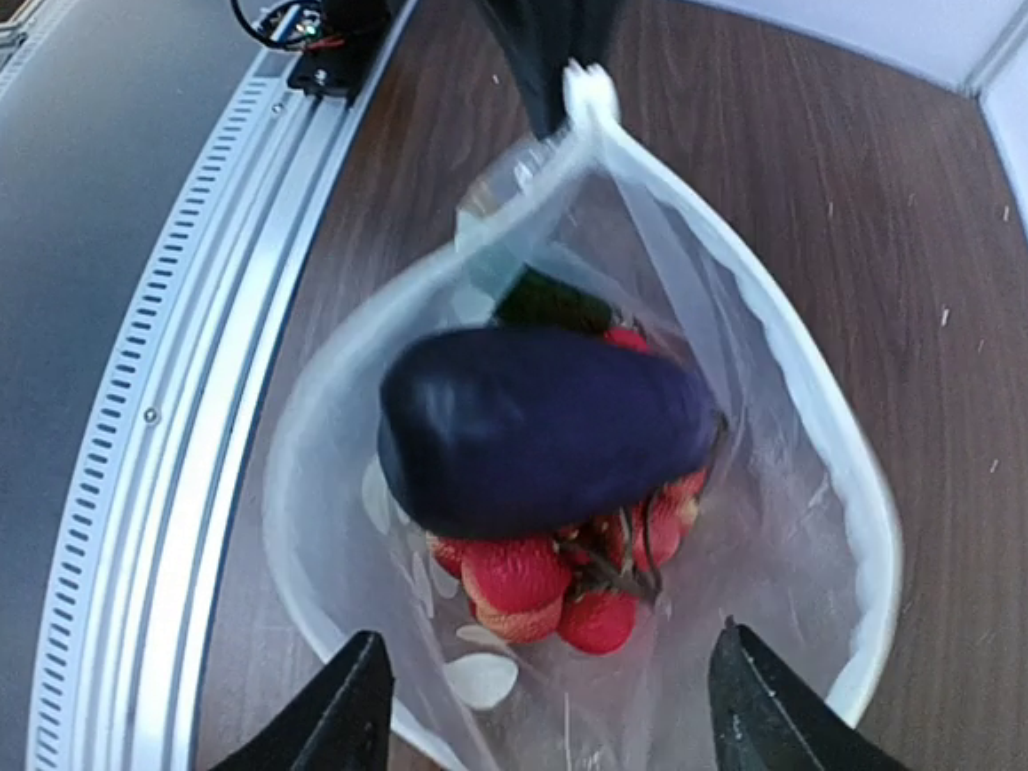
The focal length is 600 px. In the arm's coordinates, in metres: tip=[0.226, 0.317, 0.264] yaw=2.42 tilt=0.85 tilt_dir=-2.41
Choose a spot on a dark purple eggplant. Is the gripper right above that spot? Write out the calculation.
Dark purple eggplant: at (519, 432)
Where the gripper would land: (496, 618)
Offset right in the image ≈ 0.000 m
Offset up in the image ≈ 0.059 m
Image right, in the arm's axes = (cos(yaw), sin(yaw)) = (cos(2.42), sin(2.42)) = (-0.751, 0.661)
Image up, in the arm's axes = (-sin(yaw), cos(yaw)) = (-0.661, -0.751)
Move = offset right × image right + offset up × image up = 0.000 × (-0.751, 0.661) + 0.059 × (-0.661, -0.751) = (-0.039, -0.044) m
New position = tip + move = (0.226, 0.317) + (-0.039, -0.044) = (0.187, 0.273) m
Distance to move = √((-0.039)² + (-0.044)²) = 0.059 m
Lined up (within 0.02 m)? 0.059 ≥ 0.02, so no
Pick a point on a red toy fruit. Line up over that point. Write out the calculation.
Red toy fruit: at (597, 620)
Where the gripper would land: (496, 618)
Offset right in the image ≈ 0.043 m
Offset up in the image ≈ 0.000 m
Image right, in the arm's axes = (cos(yaw), sin(yaw)) = (cos(2.42), sin(2.42)) = (-0.751, 0.661)
Image up, in the arm's axes = (-sin(yaw), cos(yaw)) = (-0.661, -0.751)
Move = offset right × image right + offset up × image up = 0.043 × (-0.751, 0.661) + 0.000 × (-0.661, -0.751) = (-0.032, 0.028) m
New position = tip + move = (0.226, 0.317) + (-0.032, 0.028) = (0.194, 0.345) m
Distance to move = √((-0.032)² + 0.028²) = 0.043 m
Lined up before moving (within 0.02 m)? 0.043 ≥ 0.02, so no
